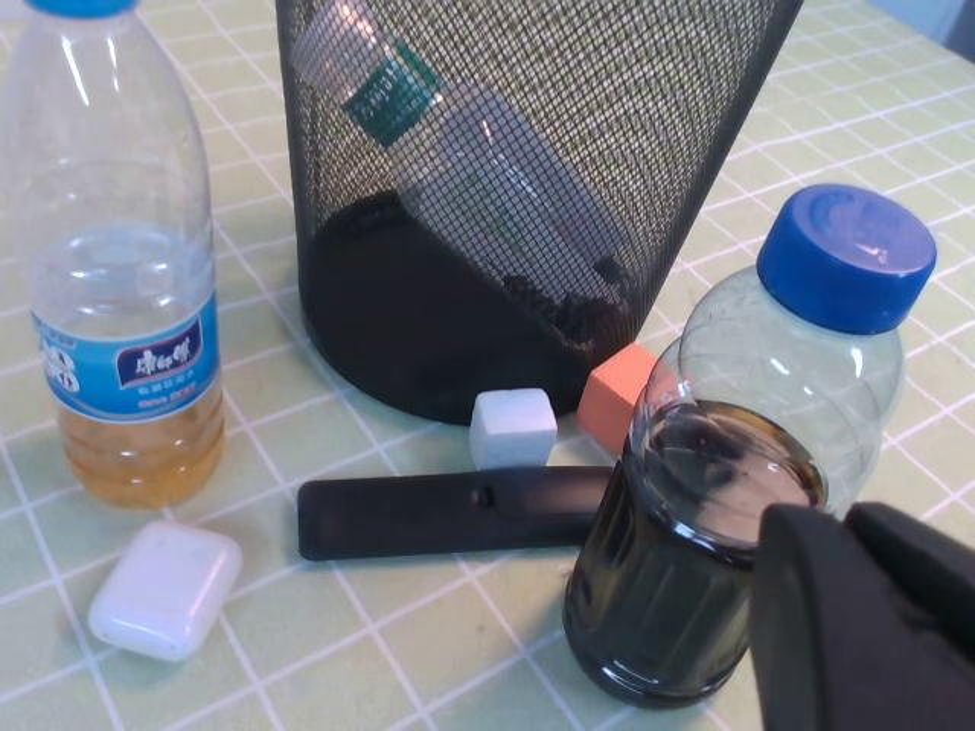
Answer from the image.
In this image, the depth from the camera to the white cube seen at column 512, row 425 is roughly 16 inches.
